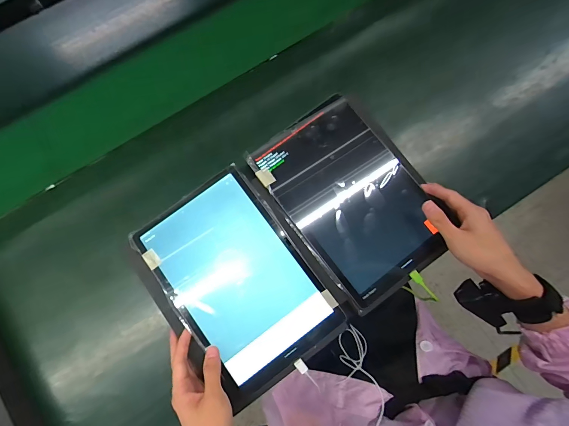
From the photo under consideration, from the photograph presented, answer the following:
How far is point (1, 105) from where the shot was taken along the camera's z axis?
0.560 metres

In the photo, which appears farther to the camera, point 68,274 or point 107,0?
point 107,0

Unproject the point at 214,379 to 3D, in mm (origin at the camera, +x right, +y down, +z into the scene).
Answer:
(-79, 189, 343)

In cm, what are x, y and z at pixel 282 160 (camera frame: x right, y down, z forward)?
(-0.3, -7.2, 41.5)

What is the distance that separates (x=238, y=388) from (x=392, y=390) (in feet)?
0.825

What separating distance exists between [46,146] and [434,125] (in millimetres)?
589

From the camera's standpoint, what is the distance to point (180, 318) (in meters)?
0.383

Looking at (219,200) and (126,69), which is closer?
(219,200)

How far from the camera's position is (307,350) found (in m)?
0.380

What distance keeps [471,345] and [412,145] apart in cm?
101.5

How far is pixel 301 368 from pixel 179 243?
223 mm

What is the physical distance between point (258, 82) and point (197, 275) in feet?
1.006

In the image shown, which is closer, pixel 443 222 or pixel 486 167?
pixel 443 222

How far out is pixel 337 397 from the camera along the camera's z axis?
0.495m

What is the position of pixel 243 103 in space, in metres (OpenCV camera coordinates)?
(-0.063, -0.170, 0.468)

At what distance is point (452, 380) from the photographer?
45.3cm

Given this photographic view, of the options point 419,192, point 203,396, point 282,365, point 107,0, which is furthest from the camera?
point 107,0

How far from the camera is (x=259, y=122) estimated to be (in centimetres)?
46.3

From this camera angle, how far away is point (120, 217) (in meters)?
0.447

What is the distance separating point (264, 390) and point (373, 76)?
0.457 m

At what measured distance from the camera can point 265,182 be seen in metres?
0.410

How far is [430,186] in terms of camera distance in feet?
1.326

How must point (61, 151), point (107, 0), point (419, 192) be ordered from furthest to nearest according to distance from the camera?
point (107, 0)
point (61, 151)
point (419, 192)
